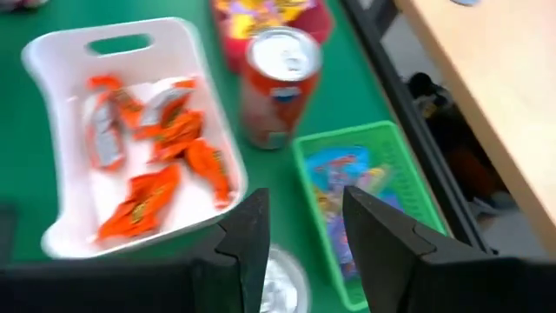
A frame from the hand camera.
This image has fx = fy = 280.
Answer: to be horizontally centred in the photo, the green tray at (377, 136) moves left.
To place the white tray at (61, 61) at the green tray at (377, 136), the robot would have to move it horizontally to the right in the image.
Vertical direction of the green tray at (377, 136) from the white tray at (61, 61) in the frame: down
